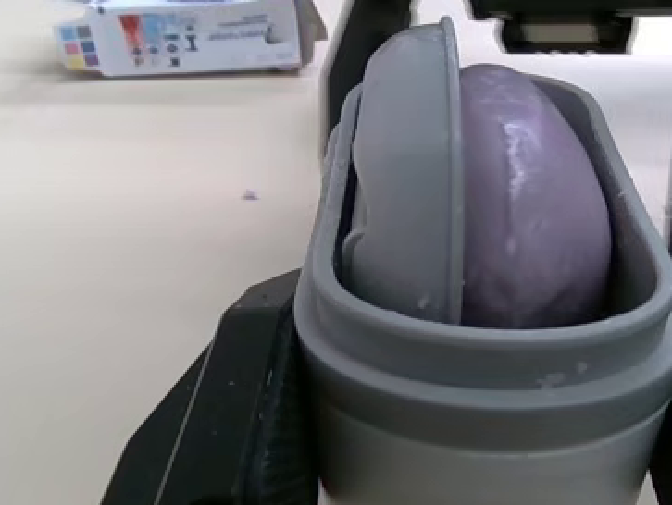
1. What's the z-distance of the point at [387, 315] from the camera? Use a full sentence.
From the look of it, the point at [387, 315] is 0.067 m from the camera.
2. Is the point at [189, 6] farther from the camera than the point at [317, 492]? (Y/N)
Y.
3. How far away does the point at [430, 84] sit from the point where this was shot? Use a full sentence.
The distance from the camera to the point at [430, 84] comes out to 0.077 m.
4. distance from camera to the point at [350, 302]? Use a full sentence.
Relative to the camera, the point at [350, 302] sits at a depth of 0.069 m.
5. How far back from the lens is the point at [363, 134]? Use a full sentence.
The range from the camera to the point at [363, 134] is 0.079 m.
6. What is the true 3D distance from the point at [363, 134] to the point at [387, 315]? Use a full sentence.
The vector from the point at [363, 134] to the point at [387, 315] has a length of 0.022 m.
